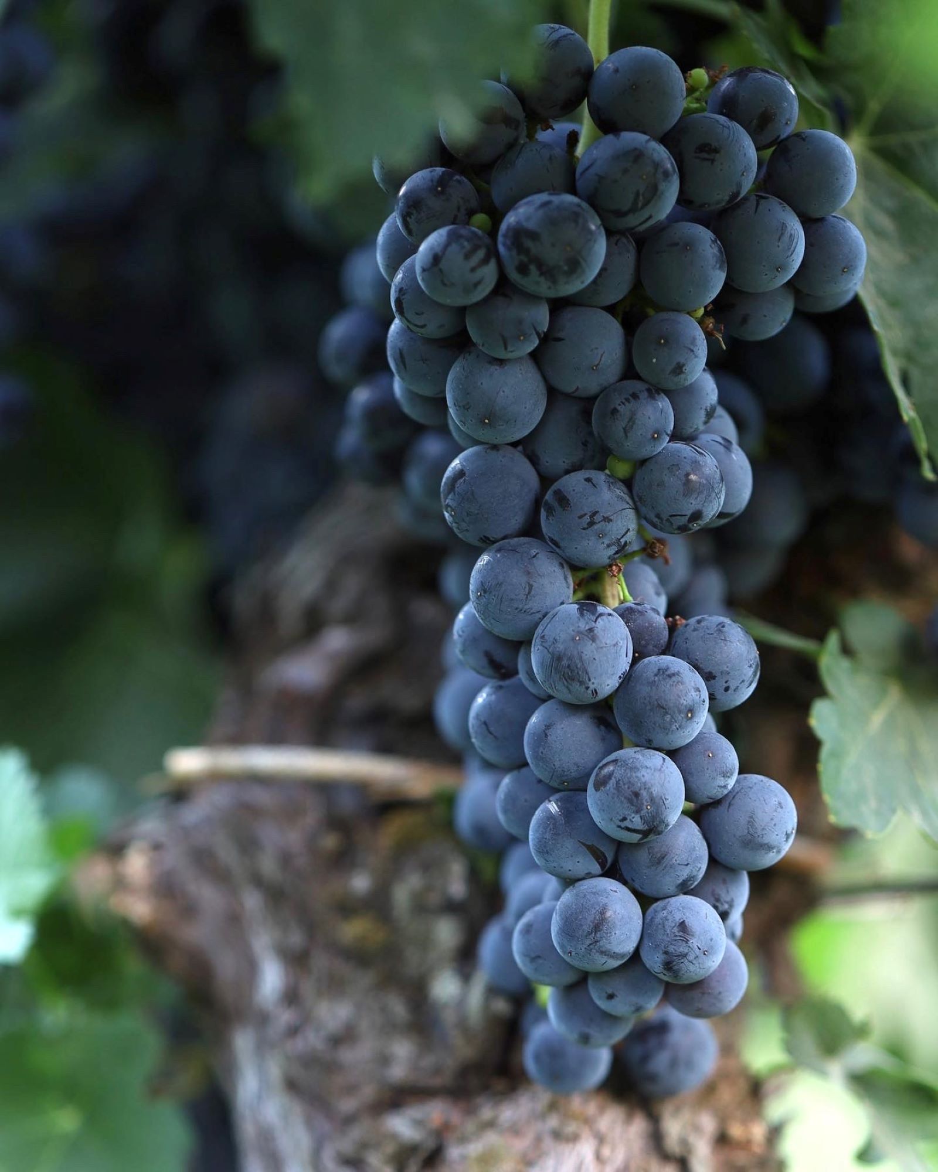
How far does the camera sit from the round grape at column 551, row 244?
A: 40 cm
B: 12 cm
C: 21 cm
C: 21 cm
How far does the camera sit from point column 592, row 462?
A: 4 cm
B: 8 cm
C: 13 cm
D: 23 cm
D: 23 cm
How far does the camera sit from the grape cluster at column 599, row 508?
A: 11 cm
B: 23 cm
B: 23 cm
How far does the camera sit from point column 469, row 272?
A: 14 cm
B: 22 cm
B: 22 cm
